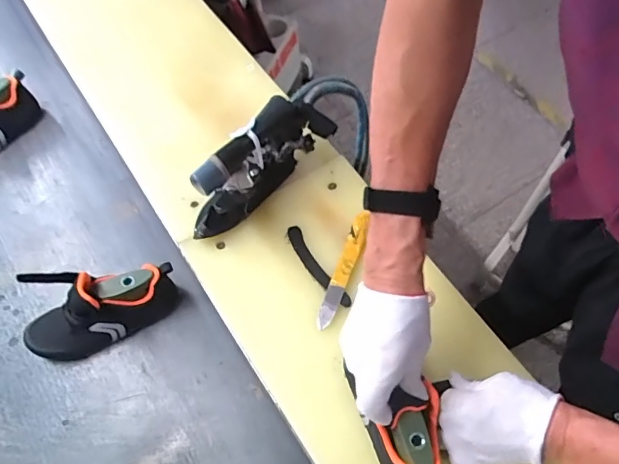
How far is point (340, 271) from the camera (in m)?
0.59
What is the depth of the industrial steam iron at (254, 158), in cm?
60.6
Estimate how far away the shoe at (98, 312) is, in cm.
58.6
